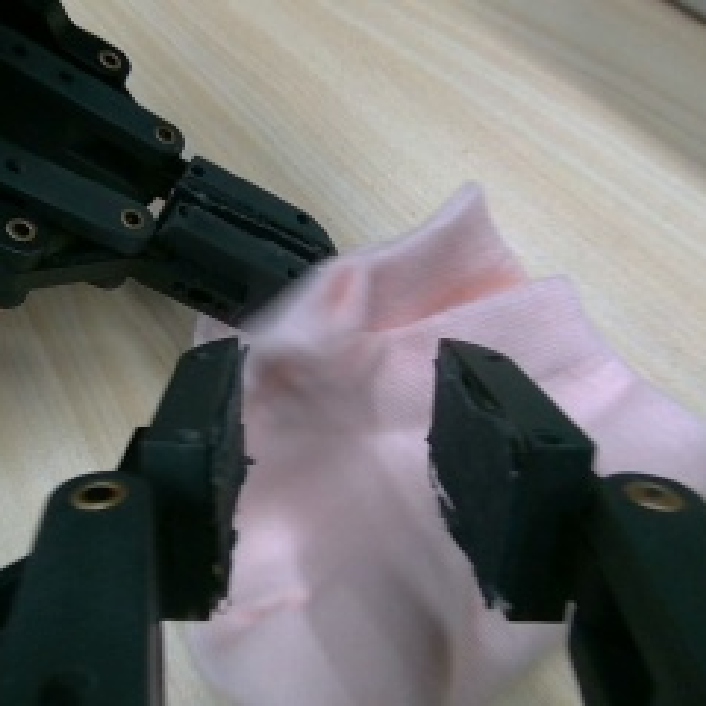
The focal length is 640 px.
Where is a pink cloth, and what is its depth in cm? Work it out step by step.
Location: (357, 625)
Edges: (245, 331), (545, 647)
Span in the image = √((545 - 245)² + (647 - 331)²) = 436 px
True span ≈ 8.2 cm
Distance from the camera = focal length · true span / span in the image = 640 · 8.2 / 436 = 12.0 cm
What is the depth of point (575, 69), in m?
0.187
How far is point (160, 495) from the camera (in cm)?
7.1
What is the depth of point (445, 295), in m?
0.146
